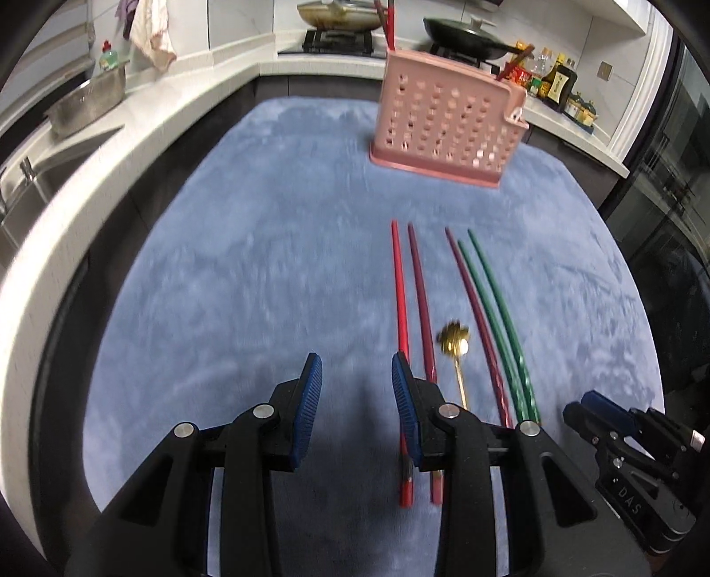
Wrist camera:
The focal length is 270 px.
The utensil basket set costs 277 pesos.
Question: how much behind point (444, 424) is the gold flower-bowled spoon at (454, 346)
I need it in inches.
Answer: 4.8in.

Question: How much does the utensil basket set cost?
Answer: 277 pesos

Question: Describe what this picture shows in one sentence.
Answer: A gripper with two dark fingers is held over a blue-grey surface in a kitchen, where red and green chopsticks and a small gold spoon lie in front of a pink basket.

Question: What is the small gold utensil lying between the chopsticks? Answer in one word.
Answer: Spoon

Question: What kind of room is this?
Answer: A kitchen

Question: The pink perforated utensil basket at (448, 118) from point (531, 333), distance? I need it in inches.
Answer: 9.5in.

